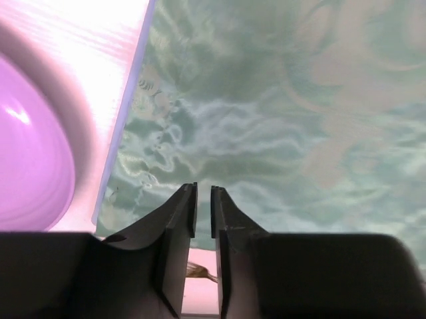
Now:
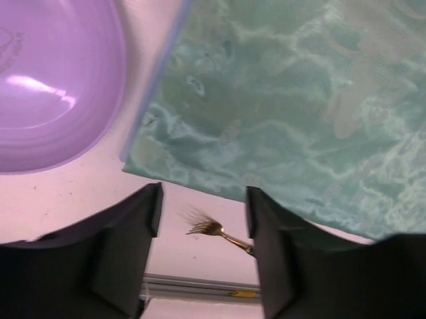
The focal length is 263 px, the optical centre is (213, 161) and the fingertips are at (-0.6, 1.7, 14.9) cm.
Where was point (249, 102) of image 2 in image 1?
[216, 165]
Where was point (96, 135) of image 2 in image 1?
[61, 209]
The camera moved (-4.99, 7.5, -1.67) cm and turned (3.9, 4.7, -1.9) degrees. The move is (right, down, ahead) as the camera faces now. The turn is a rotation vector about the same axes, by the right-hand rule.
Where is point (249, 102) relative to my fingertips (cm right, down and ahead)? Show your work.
Same point in image 1: (216, 165)
Lens distortion: small
Without the rotation = (216, 165) rotated by (-3.9, -4.7, 1.9) degrees = (194, 183)
Disparity in y = 183 - 102 = 81 px
Pixels from centre = 183 - 161 = 22 px
Depth = (focal length × move down - pixels from centre × move ahead) / disparity = (263 × 7.5 - 22 × (-1.67)) / 81 = (1972.5 - (-36.74)) / 81 = 2009.24 / 81 = 24.8 cm
Right of the camera = (x - centre x) × depth / focal length = (249 - 213) × 24.8 / 263 = 3.4 cm
Down from the camera = (y - centre y) × depth / focal length = (102 - 161) × 24.8 / 263 = -5.6 cm
From the fingertips = (right, down, depth) - fingertips = (3.4, -5.6, 24.8) - (-0.6, 1.7, 14.9) = (4.0, -7.3, 9.9) cm
Is that point where the fingertips would close? no
